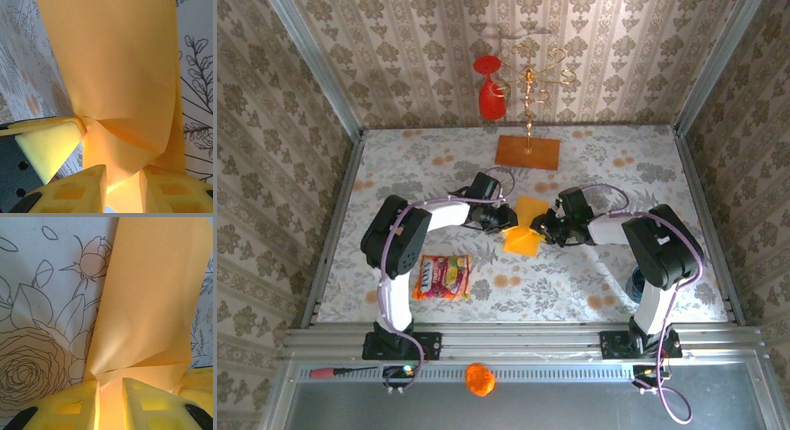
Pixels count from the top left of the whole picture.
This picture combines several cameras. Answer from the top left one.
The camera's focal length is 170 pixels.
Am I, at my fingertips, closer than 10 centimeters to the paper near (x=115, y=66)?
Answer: Yes.
